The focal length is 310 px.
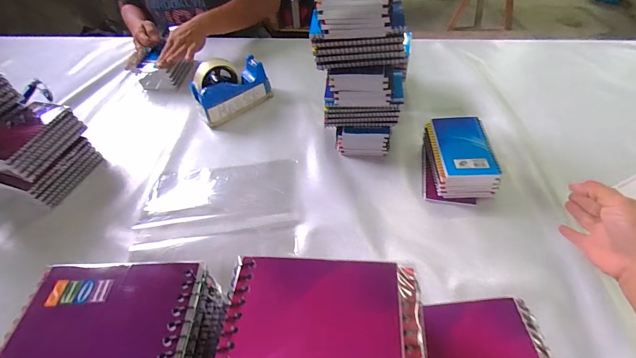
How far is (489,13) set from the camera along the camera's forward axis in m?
2.34

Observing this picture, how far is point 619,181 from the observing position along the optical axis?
0.49 meters

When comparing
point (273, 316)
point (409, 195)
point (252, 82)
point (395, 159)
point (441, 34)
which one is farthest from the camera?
point (441, 34)

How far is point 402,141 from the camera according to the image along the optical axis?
59.7 centimetres

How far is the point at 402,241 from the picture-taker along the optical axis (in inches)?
18.21

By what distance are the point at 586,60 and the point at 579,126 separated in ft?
0.75

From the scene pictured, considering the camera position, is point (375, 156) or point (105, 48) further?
point (105, 48)

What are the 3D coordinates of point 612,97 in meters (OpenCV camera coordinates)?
(0.622, -0.172, 0.643)

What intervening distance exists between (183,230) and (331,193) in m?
0.25

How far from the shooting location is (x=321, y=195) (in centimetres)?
51.8

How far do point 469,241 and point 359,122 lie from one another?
25.9 cm

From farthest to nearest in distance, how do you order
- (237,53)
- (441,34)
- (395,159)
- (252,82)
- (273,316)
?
(441,34) > (237,53) > (252,82) > (395,159) > (273,316)

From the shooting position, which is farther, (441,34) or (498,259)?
(441,34)

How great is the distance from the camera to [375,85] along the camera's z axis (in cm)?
47.0

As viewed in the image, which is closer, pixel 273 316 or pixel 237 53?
pixel 273 316

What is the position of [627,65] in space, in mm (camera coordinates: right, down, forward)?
(703, -257, 691)

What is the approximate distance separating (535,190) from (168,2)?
3.103 feet

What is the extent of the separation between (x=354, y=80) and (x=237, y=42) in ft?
1.70

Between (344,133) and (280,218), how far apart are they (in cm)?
18.7

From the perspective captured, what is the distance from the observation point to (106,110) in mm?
644

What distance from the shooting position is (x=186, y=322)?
14.6 centimetres

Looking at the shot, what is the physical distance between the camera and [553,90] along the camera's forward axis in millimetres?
675

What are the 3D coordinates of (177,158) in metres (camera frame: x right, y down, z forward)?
(-0.263, -0.037, 0.586)
